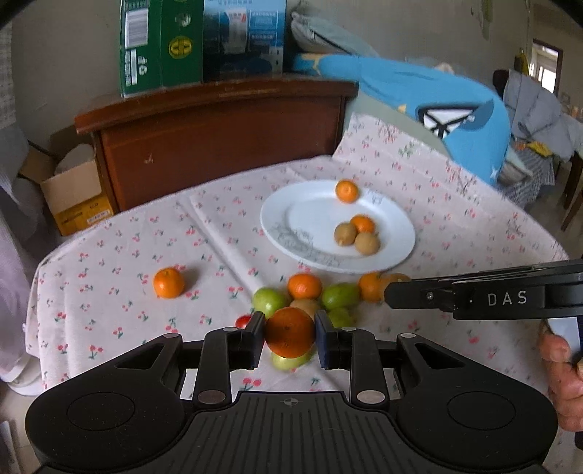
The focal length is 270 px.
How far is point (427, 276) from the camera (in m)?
0.29
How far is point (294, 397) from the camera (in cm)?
6.1
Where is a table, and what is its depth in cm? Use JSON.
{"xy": [109, 263], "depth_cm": 28.1}
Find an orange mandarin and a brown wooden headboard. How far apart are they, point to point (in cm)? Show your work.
Orange mandarin: at (290, 337), depth ≈ 12.8 cm
Brown wooden headboard: at (219, 120), depth ≈ 37.1 cm
Difference across the image ≈ 26.6 cm
Depth difference = 37.1 - 12.8 = 24.3 cm
Distance = √(difference across the image² + depth difference²) = √(26.6² + 24.3²) = 36.0 cm
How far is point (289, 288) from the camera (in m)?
0.25
